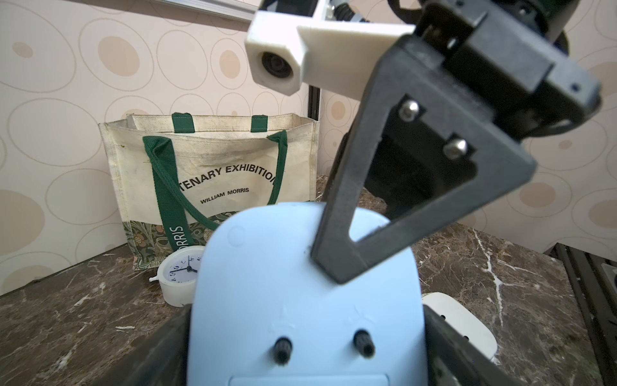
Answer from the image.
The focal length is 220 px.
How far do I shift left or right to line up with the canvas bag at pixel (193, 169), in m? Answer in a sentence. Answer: Measured left/right from the fingertips, the canvas bag at pixel (193, 169) sits 0.161 m left.
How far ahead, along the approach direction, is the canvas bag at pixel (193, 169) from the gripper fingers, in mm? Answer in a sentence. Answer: The approach depth from the fingertips to the canvas bag at pixel (193, 169) is about 228 mm.
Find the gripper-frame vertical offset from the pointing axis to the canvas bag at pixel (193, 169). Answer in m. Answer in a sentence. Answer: For the arm to point straight at the canvas bag at pixel (193, 169), its up/down shift in the tool frame is 0.024 m down.
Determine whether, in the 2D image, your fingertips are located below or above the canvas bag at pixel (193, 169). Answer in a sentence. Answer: In the 2D image, the fingertips are below the canvas bag at pixel (193, 169).
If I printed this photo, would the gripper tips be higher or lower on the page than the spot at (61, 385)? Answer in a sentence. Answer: In the photo, the gripper tips appear higher than the spot at (61, 385).
